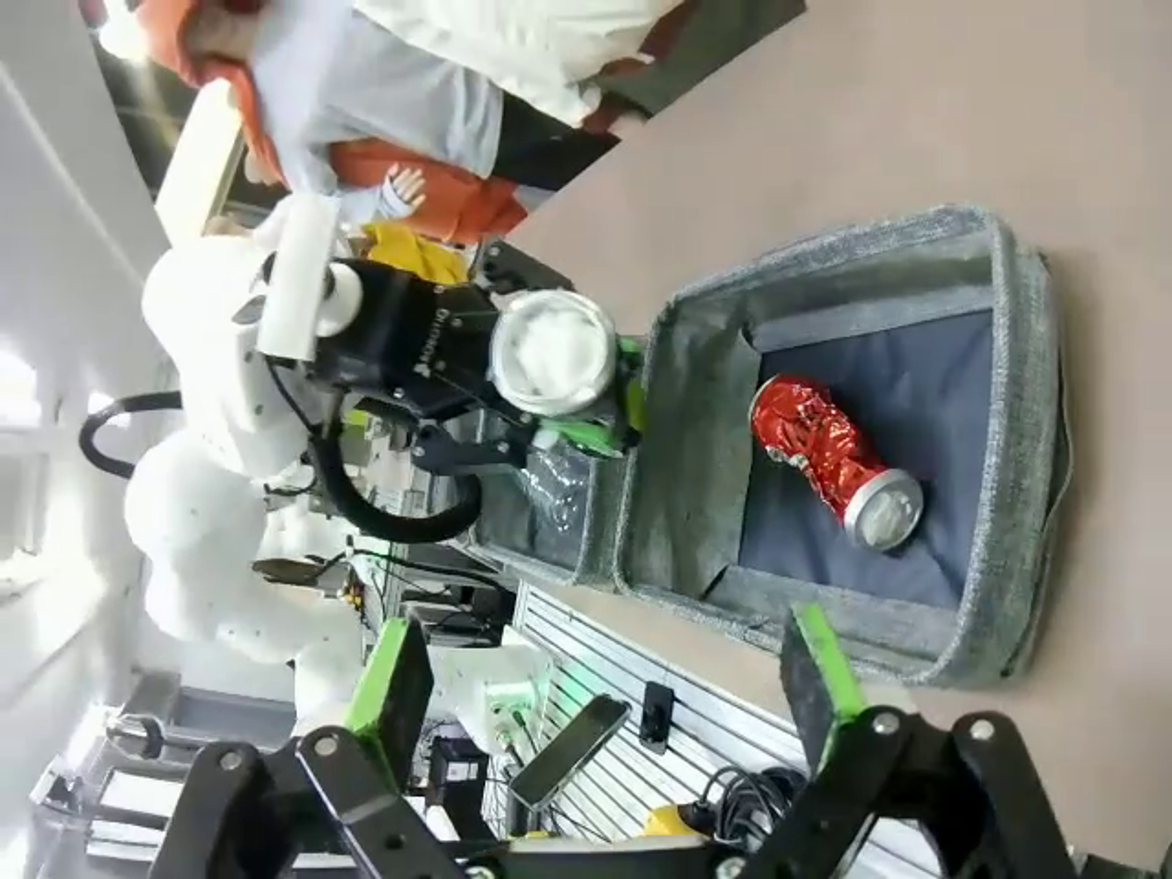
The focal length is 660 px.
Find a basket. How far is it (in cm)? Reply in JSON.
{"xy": [1033, 478], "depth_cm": 24.2}
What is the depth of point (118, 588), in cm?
386.0
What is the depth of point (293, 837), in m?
0.09
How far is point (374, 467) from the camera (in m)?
2.93
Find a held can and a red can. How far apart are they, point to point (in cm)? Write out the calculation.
Held can: at (555, 358), depth ≈ 27.8 cm
Red can: at (832, 460), depth ≈ 36.1 cm
Difference in the image plane ≈ 15.9 cm
Depth difference = 36.1 - 27.8 = 8.3 cm
Total distance = √(difference in the image plane² + depth difference²) = √(15.9² + 8.3²) = 17.9 cm
